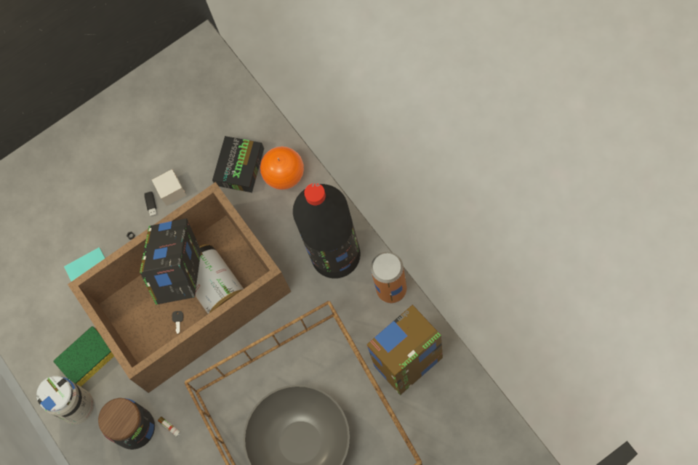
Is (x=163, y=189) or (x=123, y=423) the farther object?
(x=163, y=189)

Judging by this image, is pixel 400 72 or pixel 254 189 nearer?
pixel 254 189

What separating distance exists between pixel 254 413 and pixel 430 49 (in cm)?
126.1

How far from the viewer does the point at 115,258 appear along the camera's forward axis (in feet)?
6.371

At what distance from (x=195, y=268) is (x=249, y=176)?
0.229 meters

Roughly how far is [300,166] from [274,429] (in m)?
0.461

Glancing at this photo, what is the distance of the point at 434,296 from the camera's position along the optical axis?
104.60 inches

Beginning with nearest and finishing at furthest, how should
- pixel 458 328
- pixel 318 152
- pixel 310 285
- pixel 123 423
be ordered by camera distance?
pixel 123 423, pixel 310 285, pixel 458 328, pixel 318 152

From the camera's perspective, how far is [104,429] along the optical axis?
6.141 feet

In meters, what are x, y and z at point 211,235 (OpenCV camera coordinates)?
(-0.246, 0.005, 2.065)

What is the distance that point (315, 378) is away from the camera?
1.967 m

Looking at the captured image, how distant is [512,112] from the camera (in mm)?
2785

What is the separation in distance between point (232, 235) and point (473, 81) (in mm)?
989

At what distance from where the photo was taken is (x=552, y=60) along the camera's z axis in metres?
2.820

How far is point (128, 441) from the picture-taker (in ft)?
6.174

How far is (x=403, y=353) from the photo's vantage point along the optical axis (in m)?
1.799

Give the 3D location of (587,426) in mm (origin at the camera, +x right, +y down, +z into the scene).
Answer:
(522, 425, 2531)
